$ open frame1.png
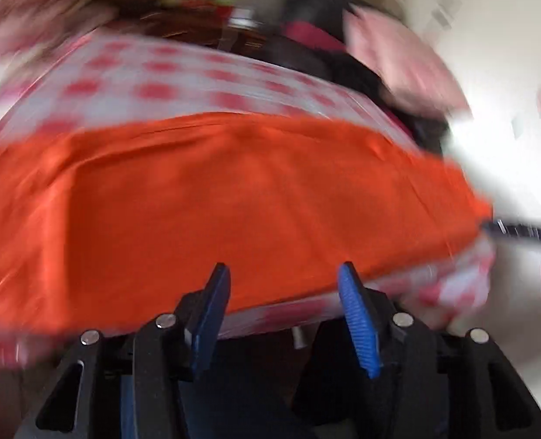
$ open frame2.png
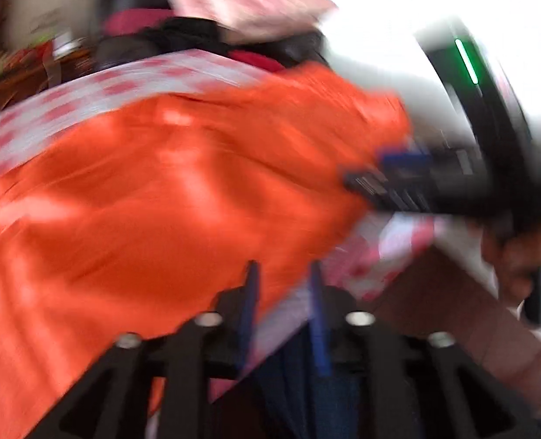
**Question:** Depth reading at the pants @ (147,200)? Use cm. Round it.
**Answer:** Roughly 19 cm from the viewpoint.

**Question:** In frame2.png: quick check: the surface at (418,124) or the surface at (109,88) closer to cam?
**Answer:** Closer: the surface at (109,88)

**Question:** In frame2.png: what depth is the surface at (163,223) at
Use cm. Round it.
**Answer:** Looks like 18 cm.

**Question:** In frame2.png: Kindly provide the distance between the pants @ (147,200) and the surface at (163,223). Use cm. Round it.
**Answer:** Close to 3 cm.

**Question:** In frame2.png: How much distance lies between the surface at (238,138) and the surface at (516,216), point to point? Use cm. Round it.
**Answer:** About 22 cm, straight-line.

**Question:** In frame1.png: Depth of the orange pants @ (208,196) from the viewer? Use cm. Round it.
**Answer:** Around 24 cm.

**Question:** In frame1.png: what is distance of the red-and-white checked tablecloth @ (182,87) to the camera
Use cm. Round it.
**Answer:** Somewhere near 37 cm.

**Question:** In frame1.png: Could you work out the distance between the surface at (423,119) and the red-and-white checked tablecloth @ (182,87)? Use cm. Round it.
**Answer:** roughly 110 cm

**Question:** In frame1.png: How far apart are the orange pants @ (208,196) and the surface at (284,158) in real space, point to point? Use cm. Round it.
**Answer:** The distance is about 11 cm.

